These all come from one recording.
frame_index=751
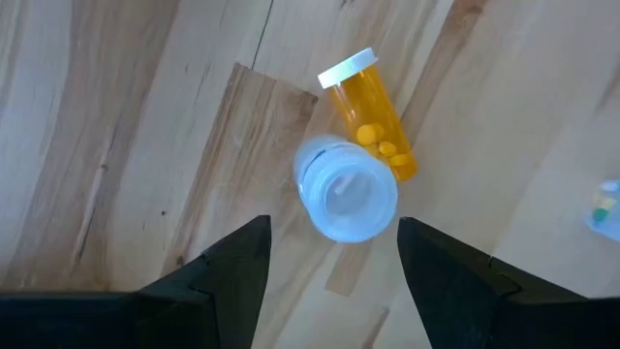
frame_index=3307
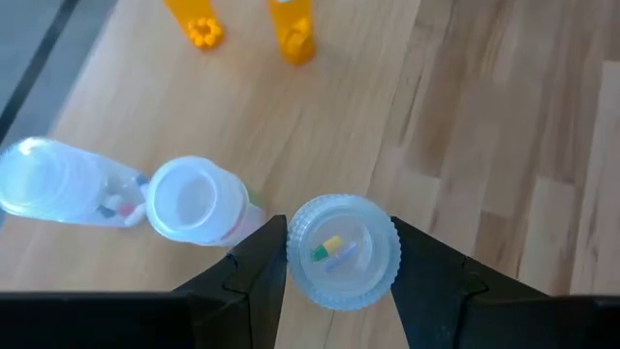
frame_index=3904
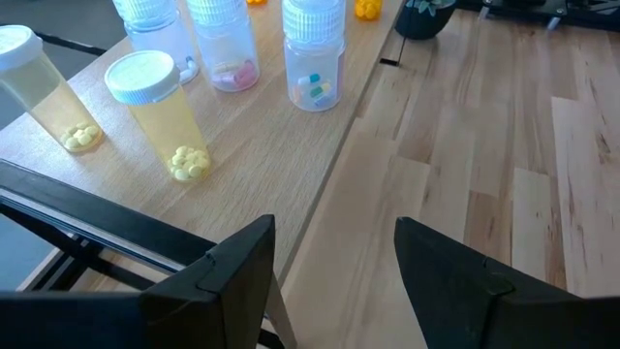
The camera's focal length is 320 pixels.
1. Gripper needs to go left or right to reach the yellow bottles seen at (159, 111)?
left
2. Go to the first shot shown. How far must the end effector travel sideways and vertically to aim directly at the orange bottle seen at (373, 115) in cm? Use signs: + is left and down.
[-1.8, -3.2]
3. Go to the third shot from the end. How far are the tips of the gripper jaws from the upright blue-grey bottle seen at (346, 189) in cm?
1.5
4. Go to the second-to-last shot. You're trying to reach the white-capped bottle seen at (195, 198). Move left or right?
left
